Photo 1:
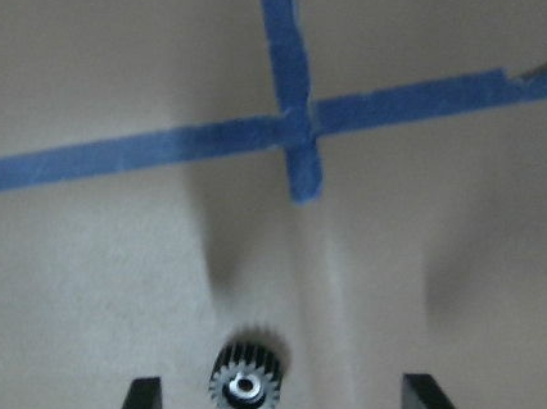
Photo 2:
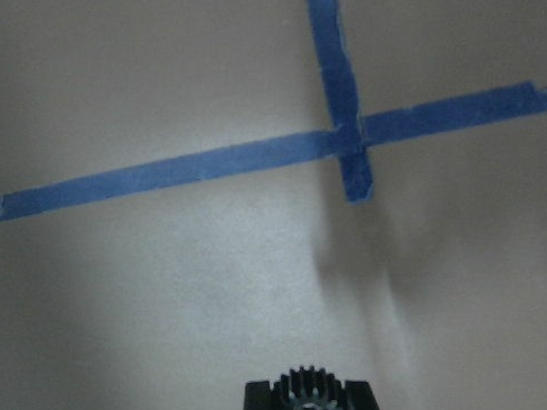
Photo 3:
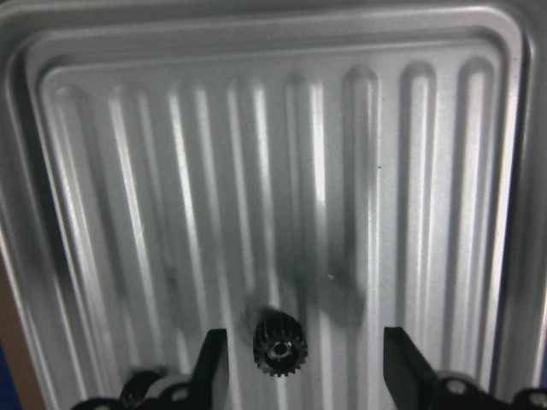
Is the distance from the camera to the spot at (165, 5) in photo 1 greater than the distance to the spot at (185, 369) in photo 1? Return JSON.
{"estimate": false}
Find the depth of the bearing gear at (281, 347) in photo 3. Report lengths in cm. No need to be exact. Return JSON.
{"estimate_cm": 16}
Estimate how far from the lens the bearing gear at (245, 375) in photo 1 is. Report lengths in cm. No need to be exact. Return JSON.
{"estimate_cm": 18}
